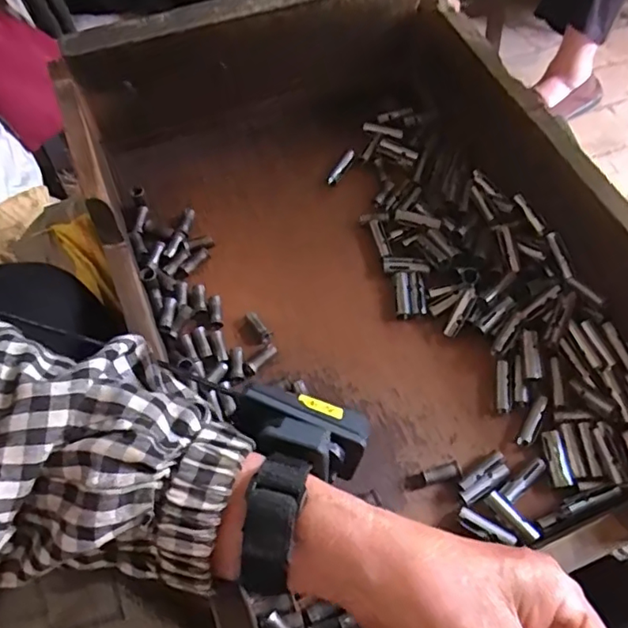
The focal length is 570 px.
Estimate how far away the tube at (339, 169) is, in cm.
50.1
